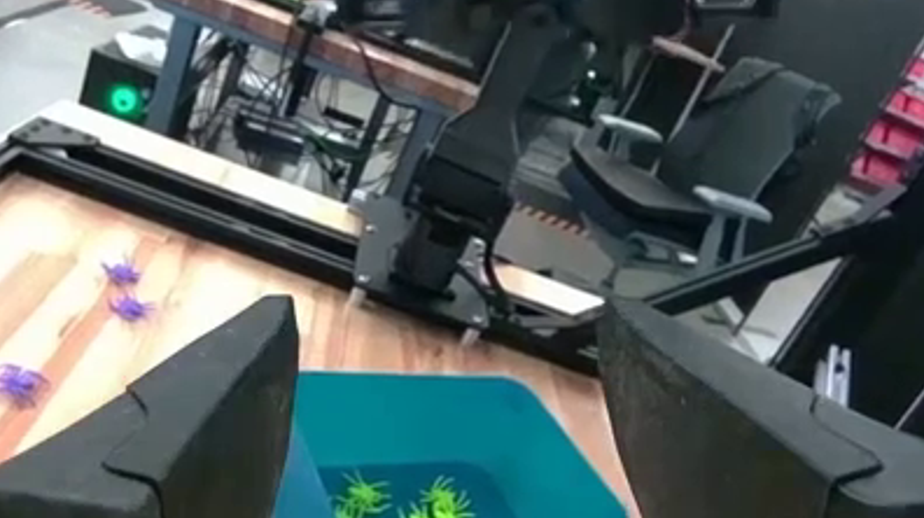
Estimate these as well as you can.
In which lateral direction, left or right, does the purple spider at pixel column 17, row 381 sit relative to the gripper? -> I'd say left.
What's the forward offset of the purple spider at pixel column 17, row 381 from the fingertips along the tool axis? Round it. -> 28 centimeters.
